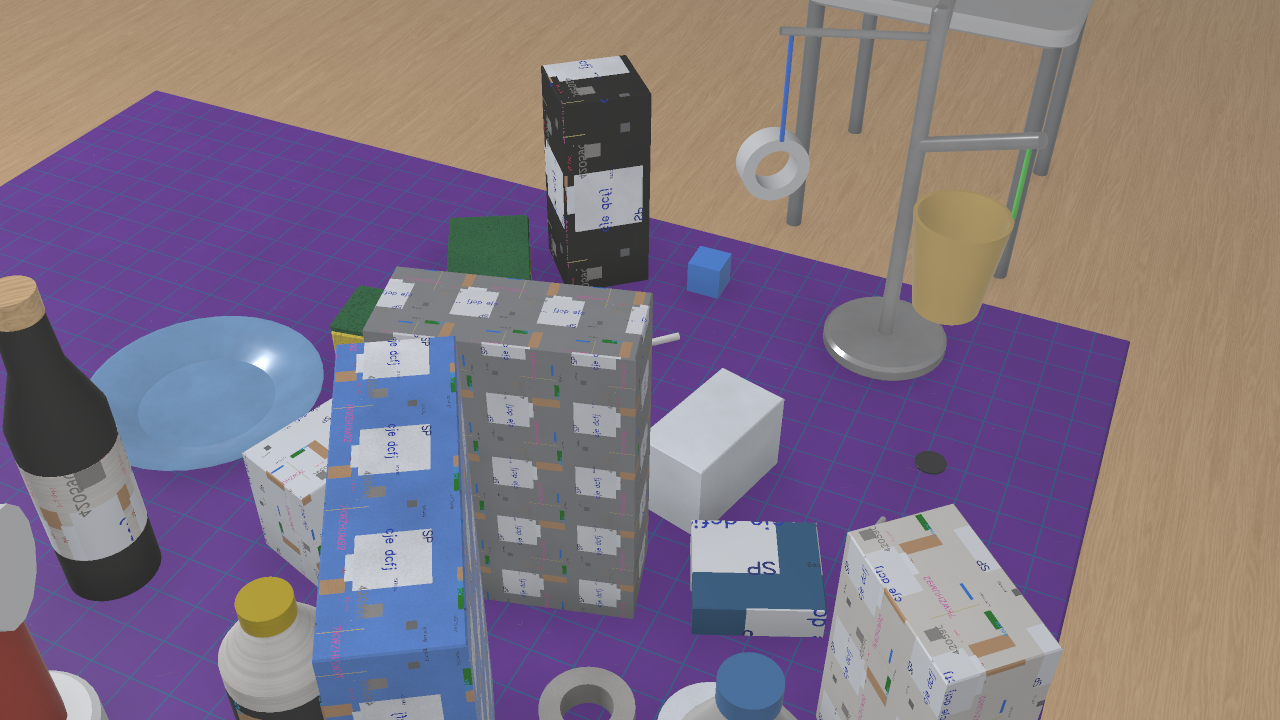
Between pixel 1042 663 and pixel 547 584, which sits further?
pixel 547 584

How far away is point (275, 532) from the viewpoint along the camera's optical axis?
83.0 cm

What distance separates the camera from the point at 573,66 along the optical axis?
1.016 meters

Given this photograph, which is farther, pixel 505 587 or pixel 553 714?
pixel 505 587

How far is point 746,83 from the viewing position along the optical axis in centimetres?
272.2

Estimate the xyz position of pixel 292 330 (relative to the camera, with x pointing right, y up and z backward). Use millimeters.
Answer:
(-283, 24, -1008)

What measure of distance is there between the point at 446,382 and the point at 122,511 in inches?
13.17

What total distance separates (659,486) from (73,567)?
38.5 centimetres

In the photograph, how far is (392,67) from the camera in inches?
108.77

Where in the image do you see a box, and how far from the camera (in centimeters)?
(932, 629), 59.8 centimeters

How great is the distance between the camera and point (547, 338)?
68.1cm

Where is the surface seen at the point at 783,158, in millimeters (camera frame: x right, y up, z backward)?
(287, 402, -2476)

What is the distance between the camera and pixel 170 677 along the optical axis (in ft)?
2.525

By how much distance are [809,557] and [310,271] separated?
53.8 centimetres

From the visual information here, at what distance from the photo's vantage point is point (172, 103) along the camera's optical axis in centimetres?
133.8

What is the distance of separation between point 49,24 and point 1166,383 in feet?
8.378

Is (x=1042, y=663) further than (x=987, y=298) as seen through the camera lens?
No

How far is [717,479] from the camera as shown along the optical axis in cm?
84.6
